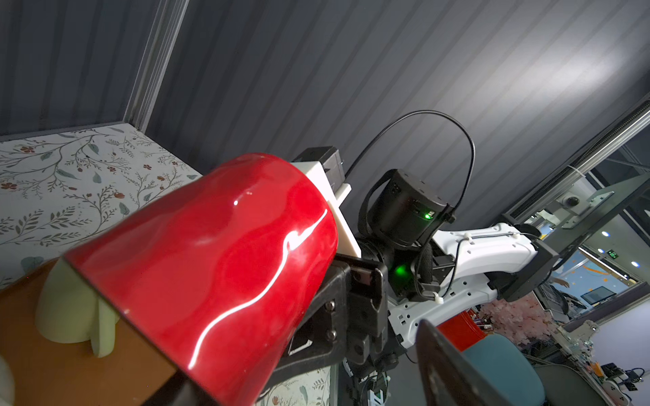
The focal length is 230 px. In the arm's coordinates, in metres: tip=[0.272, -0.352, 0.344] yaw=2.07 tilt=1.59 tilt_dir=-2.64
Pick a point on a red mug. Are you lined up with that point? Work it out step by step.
Red mug: pixel (210, 263)
Where the gripper would land, going straight down: below the picture
Error right in the picture ≈ -0.052 m
Error up in the picture ≈ -0.007 m, ignoring height (the point only appears above the landing spot because of the viewpoint)
Picture right, in the arm's axes = (cos(yaw), sin(yaw)) = (cos(2.07), sin(2.07)) = (-0.479, 0.878)
Picture up, in the arm's axes = (-sin(yaw), cos(yaw)) = (-0.878, -0.479)
Move = error right × picture right + error up × picture up = -0.052 × (-0.479, 0.878) + (-0.007) × (-0.878, -0.479) = (0.031, -0.042) m
Target = tip + move = (0.272, -0.352) + (0.031, -0.042) = (0.303, -0.394) m
Distance to move = √(0.031² + (-0.042)²) = 0.052 m
Lined up (within 0.02 m)? 0.052 ≥ 0.02, so no
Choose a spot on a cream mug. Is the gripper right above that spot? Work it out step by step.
Cream mug: pixel (66, 309)
Where the gripper would land, going straight down: below the picture
Error right in the picture ≈ -0.166 m
Error up in the picture ≈ 0.111 m
Picture right, in the arm's axes = (cos(yaw), sin(yaw)) = (cos(2.07), sin(2.07)) = (-0.479, 0.878)
Picture up, in the arm's axes = (-sin(yaw), cos(yaw)) = (-0.878, -0.479)
Move = error right × picture right + error up × picture up = -0.166 × (-0.479, 0.878) + 0.111 × (-0.878, -0.479) = (-0.018, -0.199) m
Target = tip + move = (0.272, -0.352) + (-0.018, -0.199) = (0.254, -0.551) m
Distance to move = √((-0.018)² + (-0.199)²) = 0.200 m
Lined up (within 0.02 m)? 0.200 ≥ 0.02, so no
